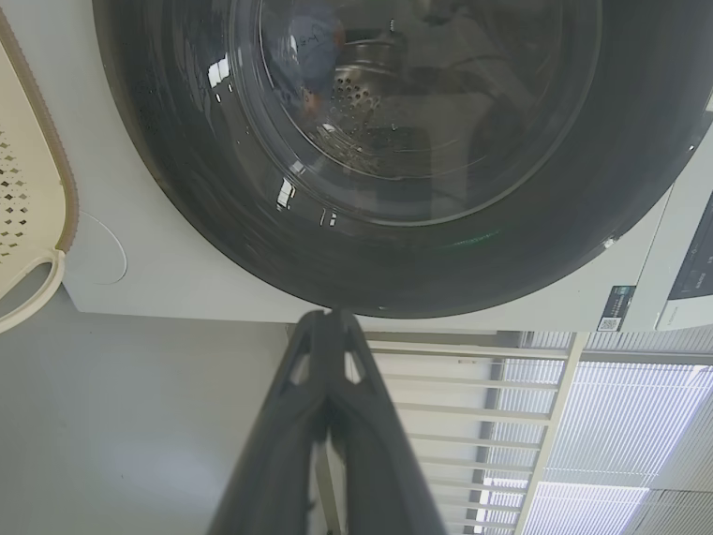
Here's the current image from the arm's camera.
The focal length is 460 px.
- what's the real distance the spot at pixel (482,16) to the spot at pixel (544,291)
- 0.273 m or so.
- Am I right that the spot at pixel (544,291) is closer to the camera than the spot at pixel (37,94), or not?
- no
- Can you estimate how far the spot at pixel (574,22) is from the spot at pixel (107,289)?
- Roughly 0.555 m.
